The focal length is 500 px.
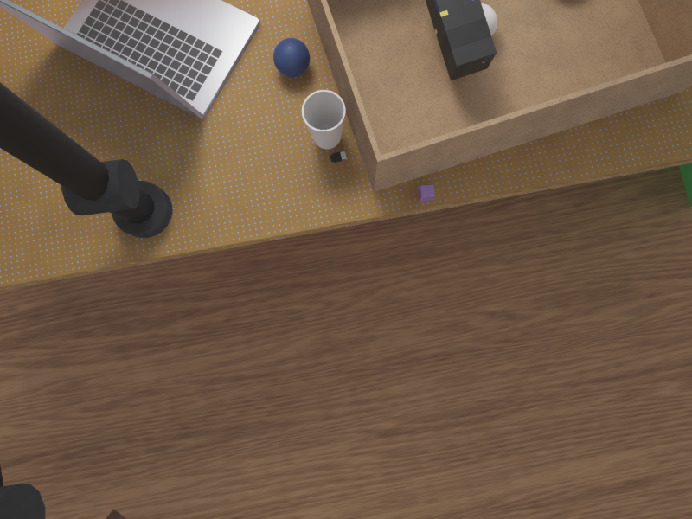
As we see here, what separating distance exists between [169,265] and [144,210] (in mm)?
780

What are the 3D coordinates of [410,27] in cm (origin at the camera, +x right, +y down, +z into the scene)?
(12.2, -43.9, 94.4)

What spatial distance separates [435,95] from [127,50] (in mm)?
583

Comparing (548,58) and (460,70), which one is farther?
(548,58)

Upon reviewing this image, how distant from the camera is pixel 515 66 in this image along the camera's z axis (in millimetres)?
930

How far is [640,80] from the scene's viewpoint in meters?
0.769

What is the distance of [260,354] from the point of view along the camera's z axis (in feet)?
5.048

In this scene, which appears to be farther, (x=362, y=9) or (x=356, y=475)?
(x=356, y=475)

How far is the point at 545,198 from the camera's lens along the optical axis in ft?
5.203

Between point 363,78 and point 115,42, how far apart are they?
473 mm

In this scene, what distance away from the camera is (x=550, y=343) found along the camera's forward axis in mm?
1526

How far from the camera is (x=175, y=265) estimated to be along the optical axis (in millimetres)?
1580

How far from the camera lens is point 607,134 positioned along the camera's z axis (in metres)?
0.912

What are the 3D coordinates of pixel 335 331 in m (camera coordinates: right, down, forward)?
(-0.033, 0.223, 1.543)

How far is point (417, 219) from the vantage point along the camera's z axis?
158.5 cm

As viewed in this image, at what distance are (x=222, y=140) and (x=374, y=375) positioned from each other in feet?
2.914

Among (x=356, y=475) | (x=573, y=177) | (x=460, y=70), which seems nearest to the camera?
(x=460, y=70)
